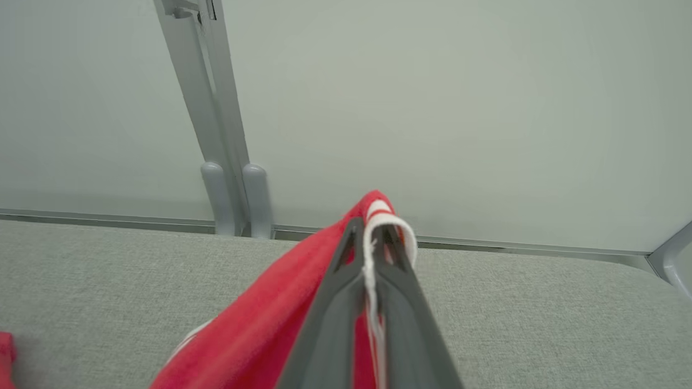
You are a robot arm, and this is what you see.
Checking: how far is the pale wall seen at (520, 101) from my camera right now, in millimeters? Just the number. 444
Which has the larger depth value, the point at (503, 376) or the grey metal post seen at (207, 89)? grey metal post seen at (207, 89)
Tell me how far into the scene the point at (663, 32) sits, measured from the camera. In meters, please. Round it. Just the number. 0.37
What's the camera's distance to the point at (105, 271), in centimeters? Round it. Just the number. 25
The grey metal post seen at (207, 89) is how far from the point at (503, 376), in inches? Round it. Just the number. 19
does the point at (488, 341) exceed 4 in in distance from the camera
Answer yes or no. Yes
